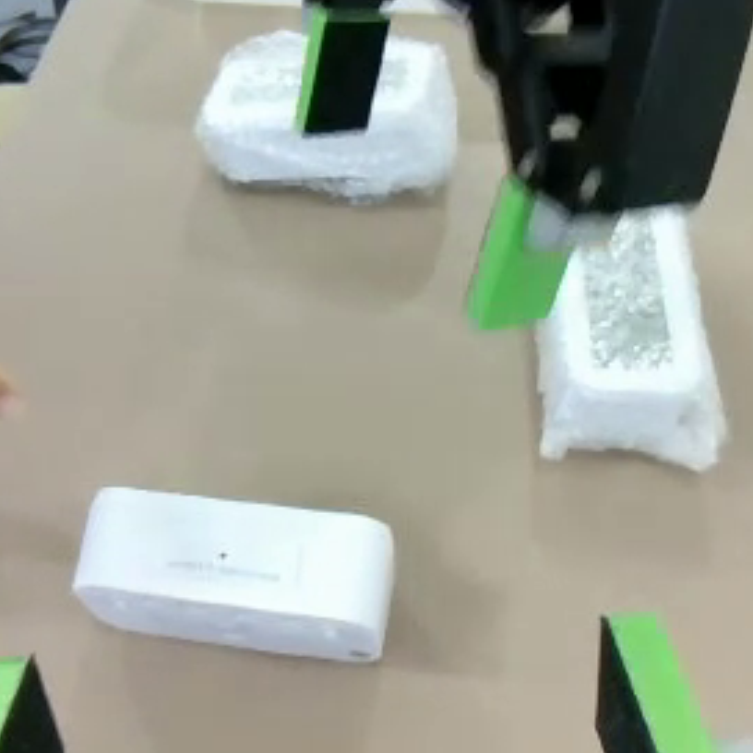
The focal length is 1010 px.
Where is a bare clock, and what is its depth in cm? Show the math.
Location: (233, 571)
Edge pixels: (78, 557), (391, 593)
Apparent size = √((391 - 78)² + (593 - 557)²) = 315 px
Real size ≈ 13.4 cm
Distance from the camera = focal length · real size / apparent size = 1010 · 13.4 / 315 = 43.0 cm
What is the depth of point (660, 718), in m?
0.11
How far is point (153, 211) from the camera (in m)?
0.62
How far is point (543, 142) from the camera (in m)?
0.20
